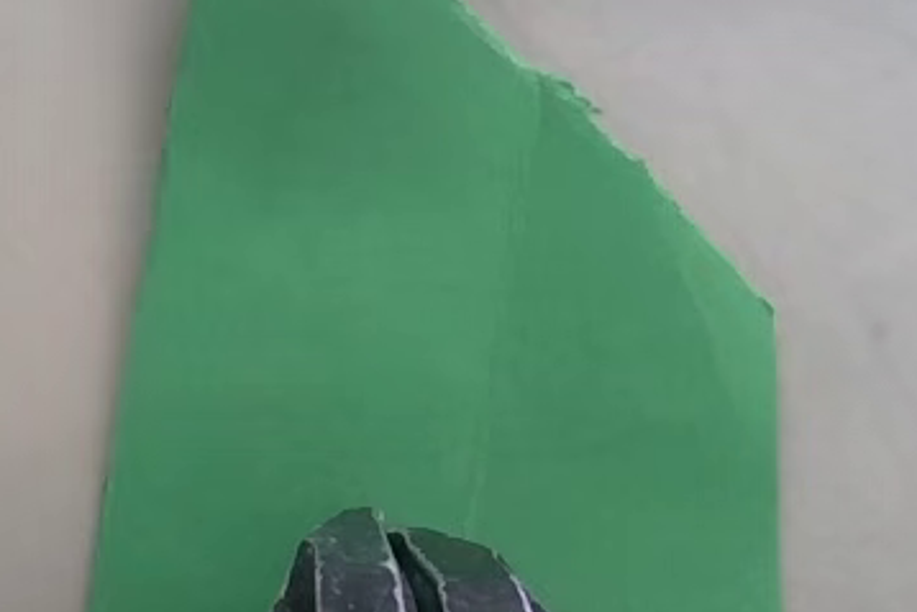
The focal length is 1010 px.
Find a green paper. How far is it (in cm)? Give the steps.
Position in the image: (423, 306)
Endpoints: (125, 389), (775, 405)
Apparent size = √((775 − 125)² + (405 − 389)²) = 650 px
Actual size ≈ 7.3 cm
Depth = focal length × actual size ÷ apparent size = 1010 × 7.3 ÷ 650 = 11.3 cm
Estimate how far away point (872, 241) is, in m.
0.128
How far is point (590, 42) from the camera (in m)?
0.140
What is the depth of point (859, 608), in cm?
11.0
